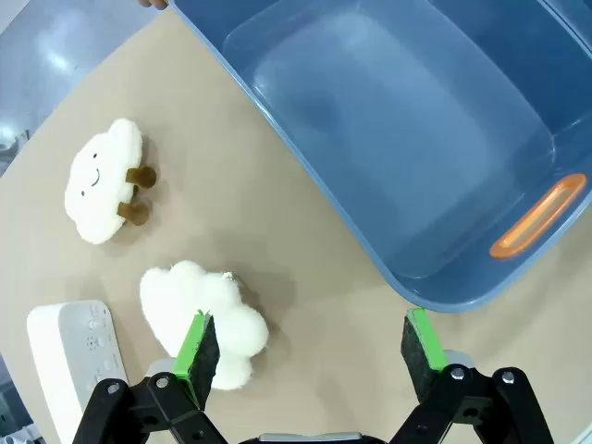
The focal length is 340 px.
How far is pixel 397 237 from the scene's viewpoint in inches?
9.02

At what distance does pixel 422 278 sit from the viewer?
0.220 metres

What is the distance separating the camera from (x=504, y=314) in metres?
0.215

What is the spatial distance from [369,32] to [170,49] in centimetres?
19.0

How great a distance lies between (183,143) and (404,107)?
0.600 ft

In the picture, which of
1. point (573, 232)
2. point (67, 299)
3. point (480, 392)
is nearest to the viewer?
point (480, 392)

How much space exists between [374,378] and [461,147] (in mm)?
185

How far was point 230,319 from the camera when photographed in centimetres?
21.4

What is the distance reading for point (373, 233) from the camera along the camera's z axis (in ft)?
0.759

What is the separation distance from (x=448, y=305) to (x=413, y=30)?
234 mm

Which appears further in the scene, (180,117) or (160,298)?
(180,117)

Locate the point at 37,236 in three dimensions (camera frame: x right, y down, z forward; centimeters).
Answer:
(-28.0, 1.0, 28.8)

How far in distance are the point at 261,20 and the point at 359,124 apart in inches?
5.41

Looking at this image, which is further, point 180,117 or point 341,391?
point 180,117

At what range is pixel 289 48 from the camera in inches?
10.13

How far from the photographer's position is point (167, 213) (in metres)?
0.264

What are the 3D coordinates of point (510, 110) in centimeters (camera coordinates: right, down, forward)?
(17.5, -9.5, 22.2)

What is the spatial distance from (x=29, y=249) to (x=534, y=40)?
509mm

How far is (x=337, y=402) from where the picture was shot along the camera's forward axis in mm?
228

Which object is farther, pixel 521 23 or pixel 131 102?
pixel 131 102

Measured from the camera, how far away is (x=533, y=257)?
13.0cm

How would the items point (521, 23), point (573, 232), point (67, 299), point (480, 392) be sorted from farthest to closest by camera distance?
point (67, 299) → point (573, 232) → point (521, 23) → point (480, 392)

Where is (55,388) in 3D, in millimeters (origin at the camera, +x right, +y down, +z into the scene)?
(-187, 126, 191)
